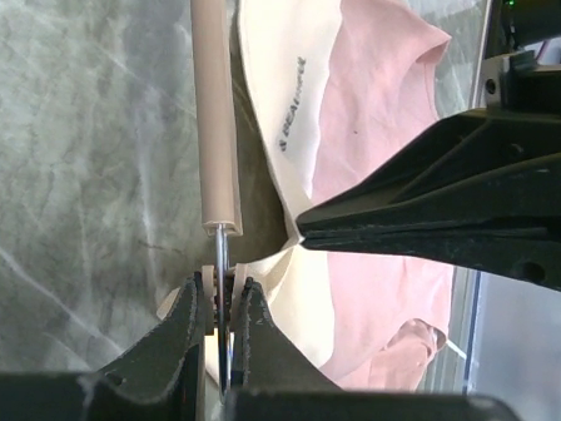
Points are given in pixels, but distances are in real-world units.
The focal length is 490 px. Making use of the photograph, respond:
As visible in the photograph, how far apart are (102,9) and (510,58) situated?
15.5cm

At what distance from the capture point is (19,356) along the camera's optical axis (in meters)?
0.153

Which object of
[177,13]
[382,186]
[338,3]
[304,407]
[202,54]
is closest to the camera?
[304,407]

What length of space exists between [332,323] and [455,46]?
35.4 centimetres

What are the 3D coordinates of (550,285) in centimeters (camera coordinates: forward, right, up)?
(15.3, 8.2, -2.3)

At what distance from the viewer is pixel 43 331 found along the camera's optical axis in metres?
0.159

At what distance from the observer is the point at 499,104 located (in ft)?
0.630

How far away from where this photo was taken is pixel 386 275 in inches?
13.33

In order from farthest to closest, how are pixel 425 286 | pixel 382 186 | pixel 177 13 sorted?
1. pixel 425 286
2. pixel 177 13
3. pixel 382 186

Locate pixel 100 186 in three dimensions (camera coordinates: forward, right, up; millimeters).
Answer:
(182, -68, 9)

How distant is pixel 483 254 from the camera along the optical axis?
0.160 m

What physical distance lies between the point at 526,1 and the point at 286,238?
484 millimetres

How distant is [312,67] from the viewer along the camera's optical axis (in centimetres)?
29.2

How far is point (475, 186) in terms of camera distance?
153 mm

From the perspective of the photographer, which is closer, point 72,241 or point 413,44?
point 72,241

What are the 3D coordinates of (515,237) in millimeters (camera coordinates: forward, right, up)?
(153, 71, -8)

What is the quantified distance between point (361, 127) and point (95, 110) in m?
0.190

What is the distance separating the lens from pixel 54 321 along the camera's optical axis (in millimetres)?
163

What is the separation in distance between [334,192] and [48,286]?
17.9 centimetres

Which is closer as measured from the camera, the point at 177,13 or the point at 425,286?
the point at 177,13

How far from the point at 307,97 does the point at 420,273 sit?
0.568 ft

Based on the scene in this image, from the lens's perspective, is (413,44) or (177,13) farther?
(413,44)

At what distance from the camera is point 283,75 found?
0.890 feet
